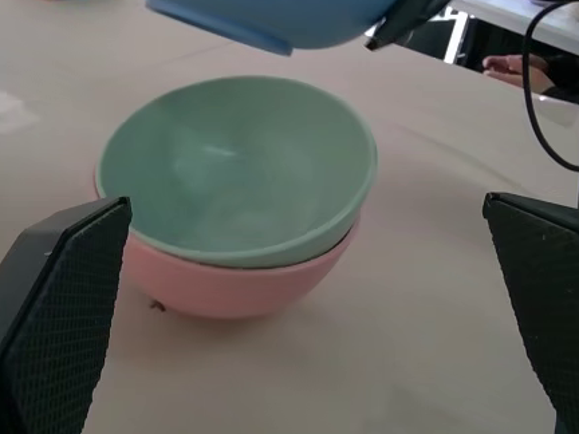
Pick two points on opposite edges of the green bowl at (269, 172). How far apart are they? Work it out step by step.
Real size ≈ 11.6 cm
Endpoints: (98, 172), (375, 172)
Size in the image = 375 - 98 = 277 px
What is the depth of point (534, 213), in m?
0.086
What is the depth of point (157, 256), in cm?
20.2
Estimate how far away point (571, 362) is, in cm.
7.6
